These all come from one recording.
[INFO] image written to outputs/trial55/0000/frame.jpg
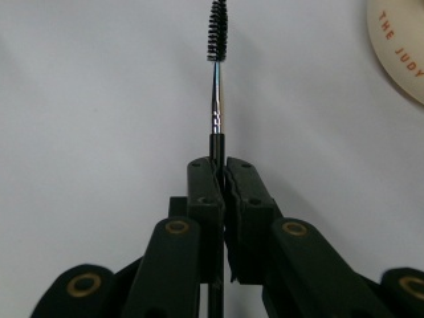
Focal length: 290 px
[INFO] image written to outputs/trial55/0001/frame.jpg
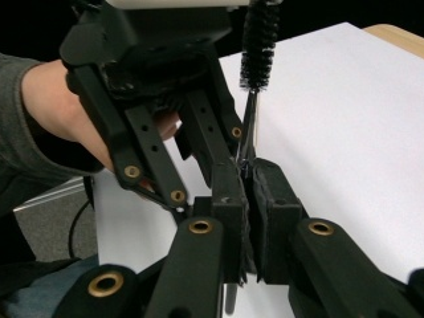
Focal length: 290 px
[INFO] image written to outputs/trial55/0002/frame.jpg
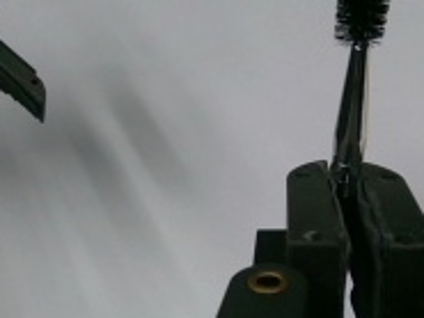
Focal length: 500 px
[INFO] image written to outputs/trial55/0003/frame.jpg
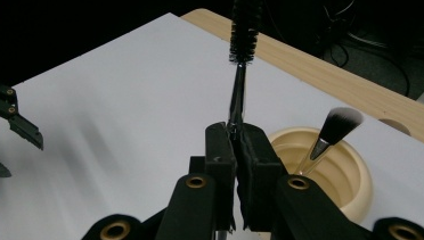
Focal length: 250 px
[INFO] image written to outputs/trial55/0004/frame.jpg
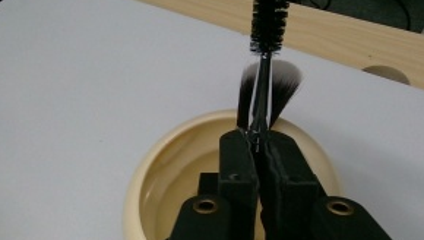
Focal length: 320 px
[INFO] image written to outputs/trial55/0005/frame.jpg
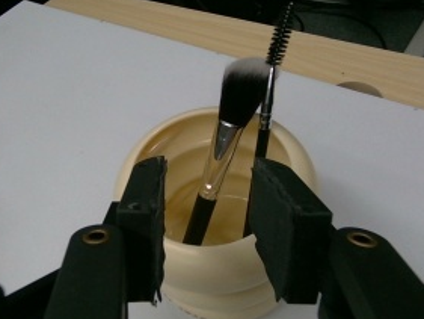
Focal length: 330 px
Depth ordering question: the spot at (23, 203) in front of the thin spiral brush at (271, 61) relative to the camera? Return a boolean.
false
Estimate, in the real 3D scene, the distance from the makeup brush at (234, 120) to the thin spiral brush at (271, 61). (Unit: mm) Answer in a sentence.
I get 32 mm.
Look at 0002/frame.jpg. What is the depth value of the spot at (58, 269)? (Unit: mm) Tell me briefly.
About 312 mm.
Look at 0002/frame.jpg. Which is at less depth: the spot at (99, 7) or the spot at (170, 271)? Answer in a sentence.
The spot at (170, 271) is closest.
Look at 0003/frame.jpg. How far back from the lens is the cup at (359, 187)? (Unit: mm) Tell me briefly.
Looks like 192 mm.
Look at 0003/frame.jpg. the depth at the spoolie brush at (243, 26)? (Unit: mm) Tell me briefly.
96 mm or so.
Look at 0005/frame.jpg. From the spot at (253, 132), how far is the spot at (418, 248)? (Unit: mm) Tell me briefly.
Roughly 134 mm in a straight line.
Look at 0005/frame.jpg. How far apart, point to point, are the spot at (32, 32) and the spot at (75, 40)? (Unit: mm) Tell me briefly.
~91 mm
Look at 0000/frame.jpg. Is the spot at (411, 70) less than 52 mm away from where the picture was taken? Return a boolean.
false
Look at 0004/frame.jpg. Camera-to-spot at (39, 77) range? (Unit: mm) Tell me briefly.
375 mm, roughly.
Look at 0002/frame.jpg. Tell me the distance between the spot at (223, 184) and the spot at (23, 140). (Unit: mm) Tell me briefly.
About 168 mm.
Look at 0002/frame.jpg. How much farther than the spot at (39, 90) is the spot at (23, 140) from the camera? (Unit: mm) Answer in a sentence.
The gap is 134 mm.
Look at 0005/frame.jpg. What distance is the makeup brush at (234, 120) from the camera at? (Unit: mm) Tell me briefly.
Roughly 166 mm from the viewpoint.
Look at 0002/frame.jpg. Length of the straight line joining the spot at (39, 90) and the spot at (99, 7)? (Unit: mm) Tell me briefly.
About 250 mm.
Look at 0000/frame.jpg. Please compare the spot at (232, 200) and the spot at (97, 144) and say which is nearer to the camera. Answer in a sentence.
That's the spot at (232, 200).
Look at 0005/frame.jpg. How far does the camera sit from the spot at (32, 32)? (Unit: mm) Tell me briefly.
Estimated at 459 mm.
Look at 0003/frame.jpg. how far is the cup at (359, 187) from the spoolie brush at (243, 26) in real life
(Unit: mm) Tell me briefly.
Close to 166 mm.
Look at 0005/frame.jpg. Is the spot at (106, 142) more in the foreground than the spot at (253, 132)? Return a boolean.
false
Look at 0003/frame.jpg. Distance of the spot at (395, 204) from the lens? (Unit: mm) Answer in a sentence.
The depth is 272 mm.
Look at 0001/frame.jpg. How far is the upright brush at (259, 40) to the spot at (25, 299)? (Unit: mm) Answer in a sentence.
I get 397 mm.
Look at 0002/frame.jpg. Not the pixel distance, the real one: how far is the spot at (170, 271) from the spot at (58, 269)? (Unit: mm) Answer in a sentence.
It comes to 72 mm.
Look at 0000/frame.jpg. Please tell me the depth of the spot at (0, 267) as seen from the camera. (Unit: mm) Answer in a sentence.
It's 122 mm away.
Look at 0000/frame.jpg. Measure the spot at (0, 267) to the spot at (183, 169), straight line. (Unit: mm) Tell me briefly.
approx 94 mm
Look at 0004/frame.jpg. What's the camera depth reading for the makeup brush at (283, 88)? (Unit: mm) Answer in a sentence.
The depth is 116 mm.
